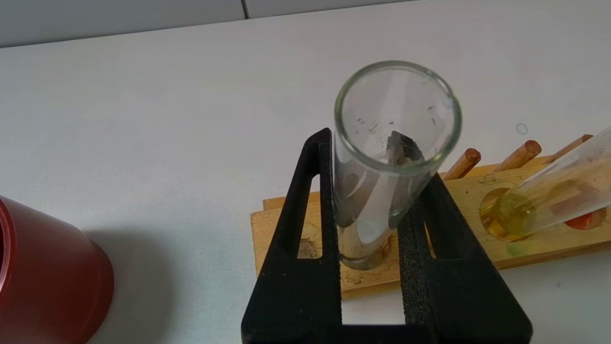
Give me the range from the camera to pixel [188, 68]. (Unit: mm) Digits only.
290
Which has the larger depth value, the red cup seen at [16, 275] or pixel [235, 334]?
pixel [235, 334]
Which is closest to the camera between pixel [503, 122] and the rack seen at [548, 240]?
rack seen at [548, 240]
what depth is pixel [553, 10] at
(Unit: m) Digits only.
0.297
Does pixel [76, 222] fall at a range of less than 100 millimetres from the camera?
no
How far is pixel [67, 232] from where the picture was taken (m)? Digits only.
0.196
